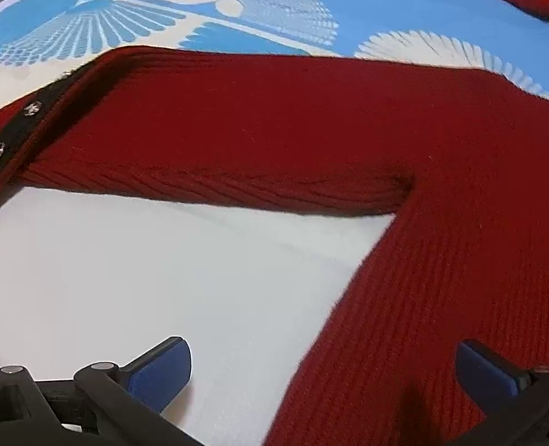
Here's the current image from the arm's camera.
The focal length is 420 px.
Comparing pixel <4, 42> with pixel <415, 407>, the object at greater depth is pixel <4, 42>.
Comparing pixel <522, 296> with pixel <511, 55>, the object at greater depth is pixel <511, 55>.
The camera is separated from pixel <123, 161> by 245 mm.
In camera coordinates, pixel <276, 229> has a depth of 233 mm.
The distance between the lens and pixel <240, 231> is 230 mm.
The distance from pixel <240, 231> to pixel <123, 161> is 87 mm.
